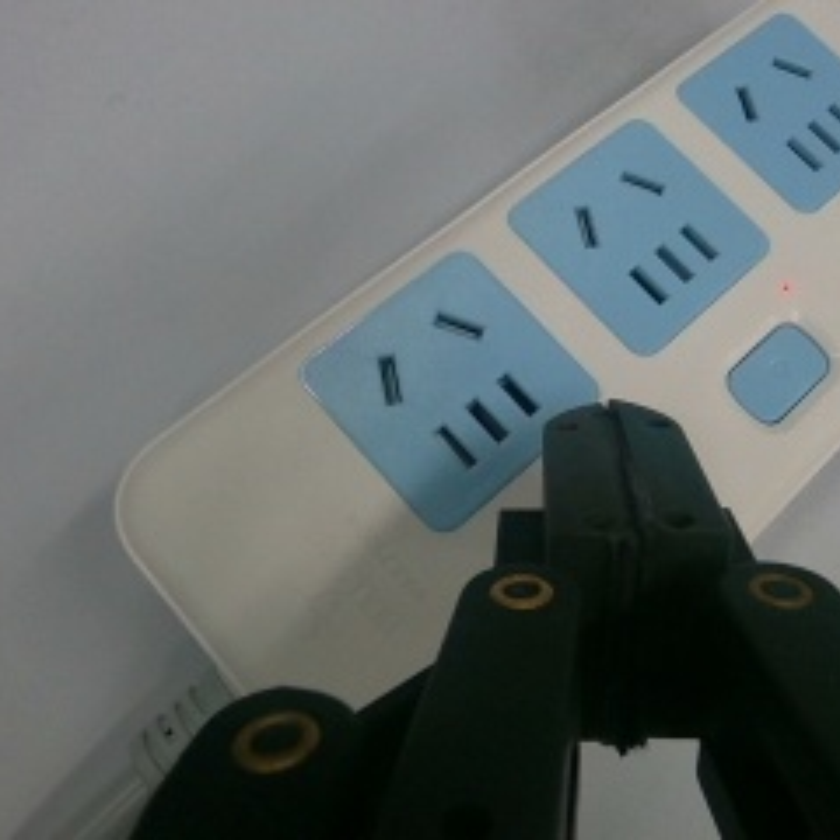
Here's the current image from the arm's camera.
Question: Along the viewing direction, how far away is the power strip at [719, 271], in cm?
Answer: approximately 12.8 centimeters

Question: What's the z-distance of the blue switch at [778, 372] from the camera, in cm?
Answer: approximately 12.4 centimeters

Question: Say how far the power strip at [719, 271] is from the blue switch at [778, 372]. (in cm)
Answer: approximately 2.0 centimeters

